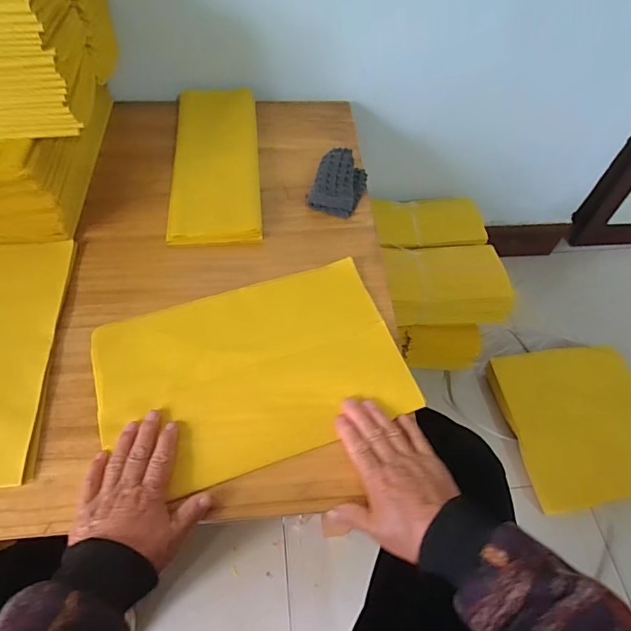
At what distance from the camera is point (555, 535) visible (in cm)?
84.4

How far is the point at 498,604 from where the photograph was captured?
1.007ft

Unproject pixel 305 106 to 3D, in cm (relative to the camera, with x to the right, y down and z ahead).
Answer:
(-1.8, -36.5, 77.7)

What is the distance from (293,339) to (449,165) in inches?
33.52

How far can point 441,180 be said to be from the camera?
1175 millimetres

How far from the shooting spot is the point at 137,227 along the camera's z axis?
0.59 m

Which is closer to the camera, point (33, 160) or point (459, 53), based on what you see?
point (33, 160)

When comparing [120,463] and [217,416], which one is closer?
[120,463]

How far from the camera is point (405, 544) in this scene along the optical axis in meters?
0.37

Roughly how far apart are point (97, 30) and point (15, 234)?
285 mm

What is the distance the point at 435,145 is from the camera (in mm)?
1139

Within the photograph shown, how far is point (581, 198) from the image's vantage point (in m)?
1.04

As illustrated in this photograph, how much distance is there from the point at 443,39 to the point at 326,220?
686mm

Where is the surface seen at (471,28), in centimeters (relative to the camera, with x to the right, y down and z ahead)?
(33.9, -62.3, 96.3)

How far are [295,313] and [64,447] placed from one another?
0.27 meters

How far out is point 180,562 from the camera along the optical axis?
765 millimetres

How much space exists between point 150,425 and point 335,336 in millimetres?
215

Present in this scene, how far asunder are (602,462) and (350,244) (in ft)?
2.42

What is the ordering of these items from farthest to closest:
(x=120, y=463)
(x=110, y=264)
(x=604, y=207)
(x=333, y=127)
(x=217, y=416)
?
(x=604, y=207)
(x=333, y=127)
(x=110, y=264)
(x=217, y=416)
(x=120, y=463)

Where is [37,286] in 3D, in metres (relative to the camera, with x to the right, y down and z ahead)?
(-0.328, -0.034, 0.524)

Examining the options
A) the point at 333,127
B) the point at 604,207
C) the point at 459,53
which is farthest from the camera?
the point at 604,207

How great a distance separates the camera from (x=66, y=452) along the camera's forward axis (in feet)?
1.42

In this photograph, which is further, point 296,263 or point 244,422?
point 296,263
